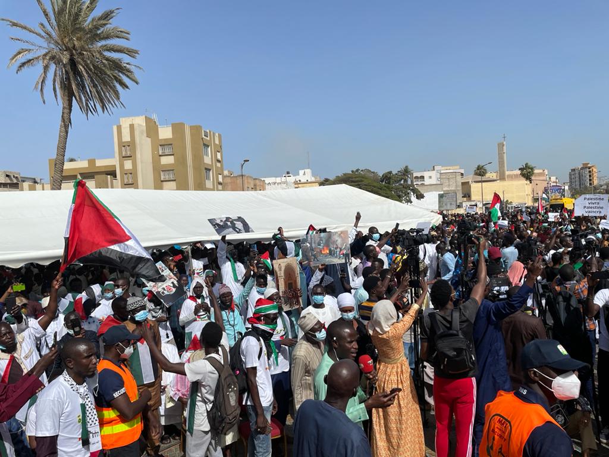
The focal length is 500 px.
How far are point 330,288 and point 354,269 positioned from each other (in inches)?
87.5

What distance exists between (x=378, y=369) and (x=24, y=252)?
8.75 m

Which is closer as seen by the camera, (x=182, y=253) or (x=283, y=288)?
(x=283, y=288)

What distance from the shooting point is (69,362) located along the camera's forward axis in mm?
3502

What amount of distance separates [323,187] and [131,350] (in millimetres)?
19539

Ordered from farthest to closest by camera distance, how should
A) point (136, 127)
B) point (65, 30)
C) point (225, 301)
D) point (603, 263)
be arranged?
point (136, 127)
point (65, 30)
point (603, 263)
point (225, 301)

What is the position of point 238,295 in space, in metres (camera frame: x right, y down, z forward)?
(-1.02, 1.03, 7.69)

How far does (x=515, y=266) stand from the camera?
297 inches

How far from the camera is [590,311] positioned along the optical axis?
5.35 meters

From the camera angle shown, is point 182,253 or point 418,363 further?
point 182,253

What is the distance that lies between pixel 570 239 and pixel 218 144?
172ft

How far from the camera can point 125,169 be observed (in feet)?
172

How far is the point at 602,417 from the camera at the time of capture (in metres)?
5.33

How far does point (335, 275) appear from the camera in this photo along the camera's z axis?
928 cm

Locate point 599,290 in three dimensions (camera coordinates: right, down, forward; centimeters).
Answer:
(333, 69, 561)

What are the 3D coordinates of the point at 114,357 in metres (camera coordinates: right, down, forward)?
(-1.57, 1.07, 4.11)

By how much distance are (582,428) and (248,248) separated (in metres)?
10.5

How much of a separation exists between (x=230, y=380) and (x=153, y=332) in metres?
1.16

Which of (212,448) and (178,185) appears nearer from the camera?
(212,448)

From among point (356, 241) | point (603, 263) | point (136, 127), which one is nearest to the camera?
point (603, 263)

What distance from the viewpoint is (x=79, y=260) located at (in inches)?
256

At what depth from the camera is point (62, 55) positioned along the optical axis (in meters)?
23.5

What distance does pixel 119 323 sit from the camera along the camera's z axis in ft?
17.3
